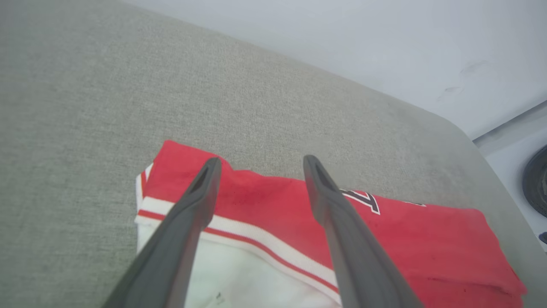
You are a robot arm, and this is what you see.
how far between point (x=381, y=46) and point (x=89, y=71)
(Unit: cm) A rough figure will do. 63 centimeters
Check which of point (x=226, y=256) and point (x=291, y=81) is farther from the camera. Point (x=291, y=81)
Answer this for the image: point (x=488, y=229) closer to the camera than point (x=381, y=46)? Yep
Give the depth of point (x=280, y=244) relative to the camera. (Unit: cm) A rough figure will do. 16 centimeters
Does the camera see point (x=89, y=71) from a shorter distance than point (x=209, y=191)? Nope
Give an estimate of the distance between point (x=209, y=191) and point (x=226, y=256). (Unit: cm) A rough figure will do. 9 centimeters
